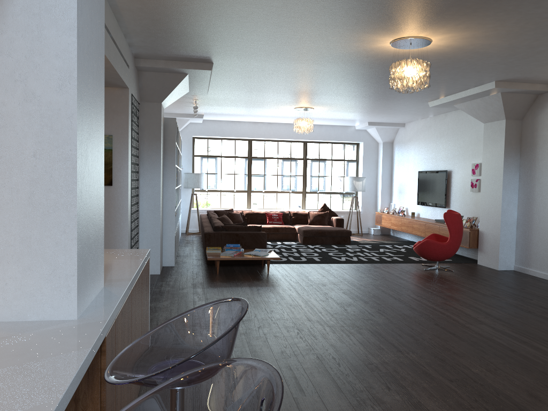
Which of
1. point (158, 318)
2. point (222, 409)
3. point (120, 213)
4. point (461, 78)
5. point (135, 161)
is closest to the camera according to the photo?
point (222, 409)

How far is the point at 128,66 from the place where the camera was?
18.5ft

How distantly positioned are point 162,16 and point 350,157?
9.65m

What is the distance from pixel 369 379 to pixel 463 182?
7156 mm

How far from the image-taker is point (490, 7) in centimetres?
413

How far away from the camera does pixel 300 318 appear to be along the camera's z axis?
16.4ft

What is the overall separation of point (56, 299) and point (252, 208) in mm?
11304

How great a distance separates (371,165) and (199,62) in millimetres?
7976

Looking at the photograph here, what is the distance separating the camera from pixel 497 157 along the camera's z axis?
811 cm

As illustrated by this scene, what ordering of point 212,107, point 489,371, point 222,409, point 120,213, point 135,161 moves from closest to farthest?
point 222,409
point 489,371
point 120,213
point 135,161
point 212,107

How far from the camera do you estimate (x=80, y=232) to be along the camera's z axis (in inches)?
77.7

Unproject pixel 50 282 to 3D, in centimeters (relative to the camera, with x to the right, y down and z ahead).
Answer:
(-90, 31, 192)

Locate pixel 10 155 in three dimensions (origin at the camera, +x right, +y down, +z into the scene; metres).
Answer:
(-1.03, -0.20, 1.87)

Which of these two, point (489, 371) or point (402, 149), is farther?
point (402, 149)

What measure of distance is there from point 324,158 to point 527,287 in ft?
24.5

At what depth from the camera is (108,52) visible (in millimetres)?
4292

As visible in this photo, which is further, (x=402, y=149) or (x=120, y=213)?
(x=402, y=149)

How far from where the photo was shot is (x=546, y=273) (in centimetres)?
737

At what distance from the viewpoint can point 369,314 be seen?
17.0ft

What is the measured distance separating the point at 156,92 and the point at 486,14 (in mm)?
4406

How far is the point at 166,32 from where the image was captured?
5.07 m

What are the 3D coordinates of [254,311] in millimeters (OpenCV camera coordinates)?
(-214, 1166, 5211)

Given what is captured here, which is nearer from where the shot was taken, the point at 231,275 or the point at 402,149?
the point at 231,275
